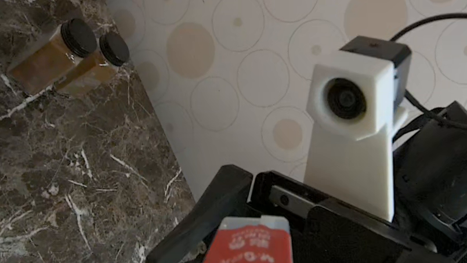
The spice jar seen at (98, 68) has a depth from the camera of 51.1cm.
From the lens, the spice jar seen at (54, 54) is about 45.2cm away.
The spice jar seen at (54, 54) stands 10.6cm high.
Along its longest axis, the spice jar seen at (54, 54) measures 10.9cm.
